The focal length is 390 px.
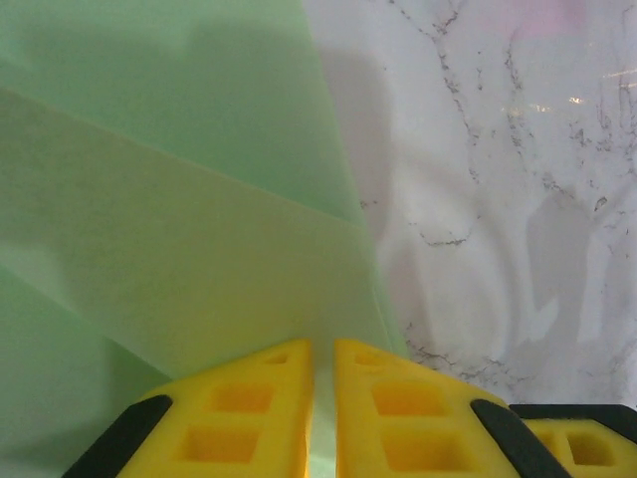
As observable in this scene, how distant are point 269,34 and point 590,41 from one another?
0.511 ft

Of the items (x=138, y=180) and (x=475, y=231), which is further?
(x=475, y=231)

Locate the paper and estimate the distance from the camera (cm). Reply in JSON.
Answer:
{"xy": [180, 199], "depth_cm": 7.1}

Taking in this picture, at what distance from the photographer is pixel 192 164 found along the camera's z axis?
7.2 cm

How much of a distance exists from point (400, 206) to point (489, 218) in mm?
45

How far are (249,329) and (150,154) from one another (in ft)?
0.131

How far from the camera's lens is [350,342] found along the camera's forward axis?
0.087 metres

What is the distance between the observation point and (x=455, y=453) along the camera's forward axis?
0.056 m

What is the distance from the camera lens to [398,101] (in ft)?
0.332

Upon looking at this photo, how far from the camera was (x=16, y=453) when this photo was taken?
6.2 centimetres

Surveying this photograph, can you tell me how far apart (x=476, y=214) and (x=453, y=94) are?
0.130 feet

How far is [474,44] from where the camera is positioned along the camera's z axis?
0.117m

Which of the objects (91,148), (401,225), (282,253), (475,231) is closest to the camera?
(91,148)

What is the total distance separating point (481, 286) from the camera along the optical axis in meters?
0.136

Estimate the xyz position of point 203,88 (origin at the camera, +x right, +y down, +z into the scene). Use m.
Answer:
(-0.021, -0.028, 0.072)

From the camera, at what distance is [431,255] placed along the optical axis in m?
0.117

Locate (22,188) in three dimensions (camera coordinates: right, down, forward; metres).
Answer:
(-0.044, -0.007, 0.058)

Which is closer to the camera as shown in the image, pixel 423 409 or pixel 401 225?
pixel 423 409
